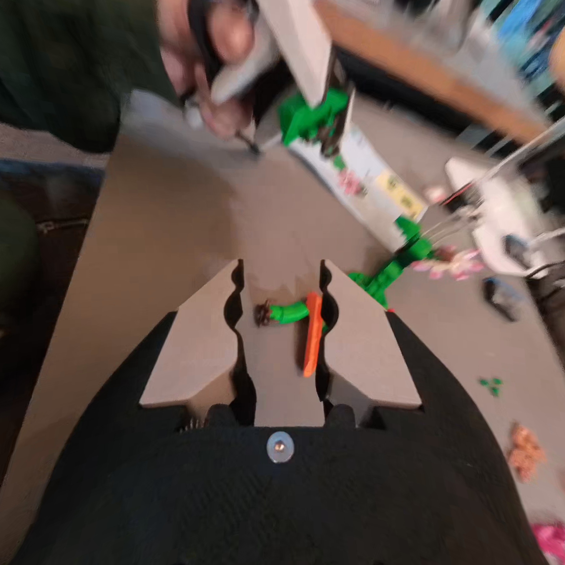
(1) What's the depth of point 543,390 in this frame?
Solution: 30.5 cm
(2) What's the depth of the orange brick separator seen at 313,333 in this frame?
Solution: 20.1 cm
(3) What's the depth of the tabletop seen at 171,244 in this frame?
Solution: 19.9 cm
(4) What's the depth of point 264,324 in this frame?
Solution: 19.5 cm
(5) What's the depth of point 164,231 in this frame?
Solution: 20.2 cm
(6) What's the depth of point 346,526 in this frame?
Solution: 4.0 cm
